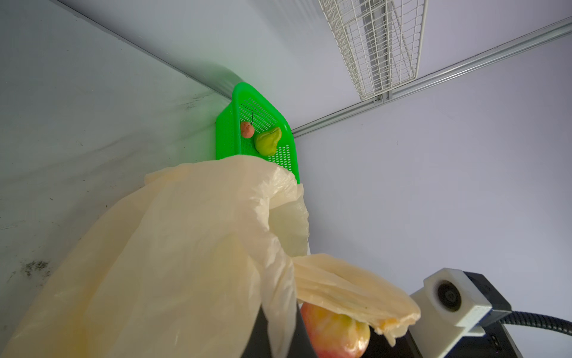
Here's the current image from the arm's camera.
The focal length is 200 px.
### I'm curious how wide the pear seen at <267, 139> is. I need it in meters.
0.075

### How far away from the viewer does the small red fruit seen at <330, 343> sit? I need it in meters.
0.140

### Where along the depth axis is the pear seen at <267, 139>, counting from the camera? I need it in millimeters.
570

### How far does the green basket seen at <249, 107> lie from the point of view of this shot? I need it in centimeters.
50.7

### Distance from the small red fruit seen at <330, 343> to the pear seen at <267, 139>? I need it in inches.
19.0

